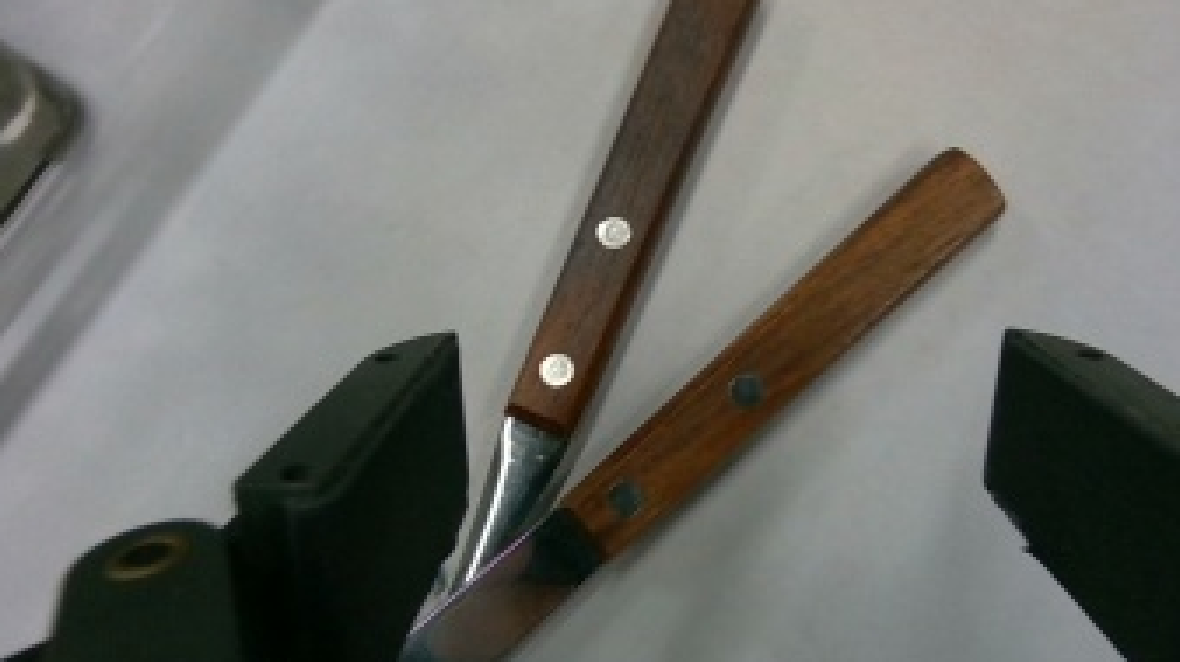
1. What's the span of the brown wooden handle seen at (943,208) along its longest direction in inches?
It comes to about 3.7 in.
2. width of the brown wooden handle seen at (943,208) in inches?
Maybe 0.5 in.
